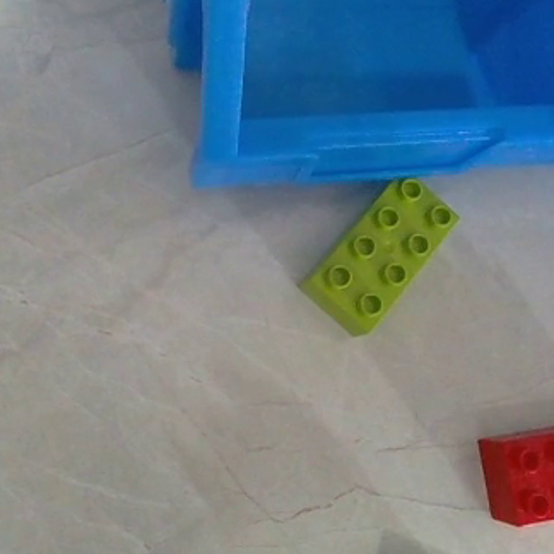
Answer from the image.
Please estimate the real-world length of the lime green lego at pixel x=356, y=284, taking its longest visible dimension. A rough figure will do.
Roughly 66 mm
Can I get the width of the lime green lego at pixel x=356, y=284? A rough figure will do.
Roughly 31 mm
Compute the depth of the lime green lego at pixel x=356, y=284 in camera coordinates. A rough figure will do.
Roughly 261 mm
How far away from the viewer does the red lego at pixel x=534, y=471 sit? A rough figure will do.
Roughly 253 mm
